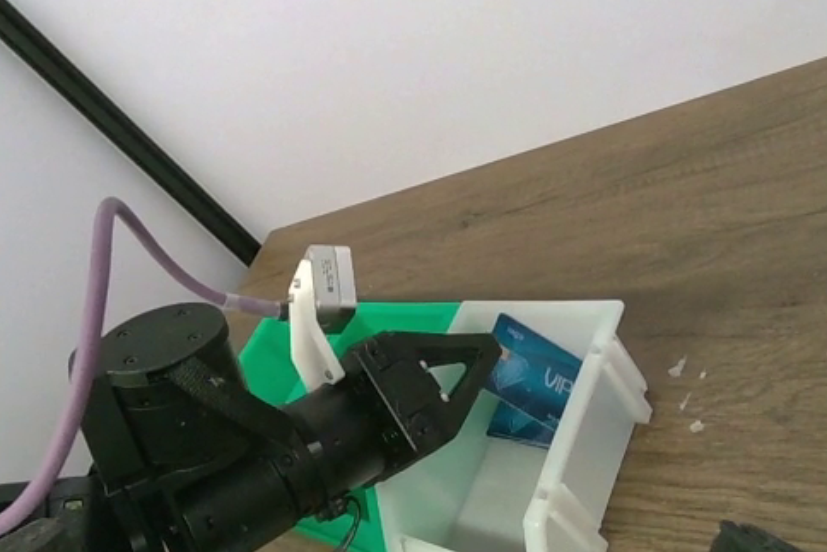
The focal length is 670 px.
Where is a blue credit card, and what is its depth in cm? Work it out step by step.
Location: (533, 375)
Endpoints: (507, 404), (546, 340)
Size in pixels = sqrt((546 - 507)^2 + (404 - 340)^2) = 75 px
Real size: about 4.8 cm
Distance from the camera = focal length * real size / size in pixels = 670 * 4.8 / 75 = 42.9 cm
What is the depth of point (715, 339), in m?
0.42
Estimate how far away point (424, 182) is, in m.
0.79
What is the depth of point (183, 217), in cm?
94.7
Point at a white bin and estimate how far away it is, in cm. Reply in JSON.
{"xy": [492, 523], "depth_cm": 43.7}
